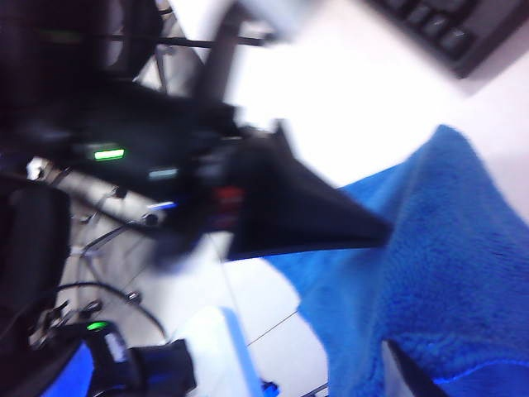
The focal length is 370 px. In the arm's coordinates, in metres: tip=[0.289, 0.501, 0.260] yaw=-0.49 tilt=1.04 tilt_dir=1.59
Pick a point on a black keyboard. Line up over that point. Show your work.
Black keyboard: at (459, 31)
Spot straight below the gripper: (463, 330)
Gap right in the picture ≈ 0.033 m
Gap up in the picture ≈ 0.201 m
Picture right, in the arm's axes = (cos(yaw), sin(yaw)) = (cos(-0.49), sin(-0.49)) = (0.882, -0.471)
Picture up, in the arm's axes = (-sin(yaw), cos(yaw)) = (0.471, 0.882)
Move = gap right * picture right + gap up * picture up = 0.033 * (0.882, -0.471) + 0.201 * (0.471, 0.882) = (0.124, 0.162) m
New position = tip + move = (0.289, 0.501) + (0.124, 0.162) = (0.413, 0.663) m
Length of the move = sqrt(0.124^2 + 0.162^2) = 0.204 m
Already lined up (within 0.02 m)? 0.204 >= 0.02, so no
